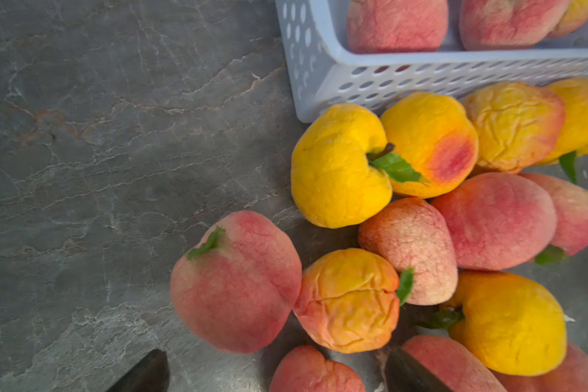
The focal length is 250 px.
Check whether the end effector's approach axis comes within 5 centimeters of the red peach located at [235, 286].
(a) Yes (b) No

a

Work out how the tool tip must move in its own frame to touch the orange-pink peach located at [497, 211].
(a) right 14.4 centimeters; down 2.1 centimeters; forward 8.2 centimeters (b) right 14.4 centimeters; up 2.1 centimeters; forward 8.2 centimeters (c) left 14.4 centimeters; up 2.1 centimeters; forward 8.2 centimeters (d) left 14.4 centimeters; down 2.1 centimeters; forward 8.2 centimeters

b

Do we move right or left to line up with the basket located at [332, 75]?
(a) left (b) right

b

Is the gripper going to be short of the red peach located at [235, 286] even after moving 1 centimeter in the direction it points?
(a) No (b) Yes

b

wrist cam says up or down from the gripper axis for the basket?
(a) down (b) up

b

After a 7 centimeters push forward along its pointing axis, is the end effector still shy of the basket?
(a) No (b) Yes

b

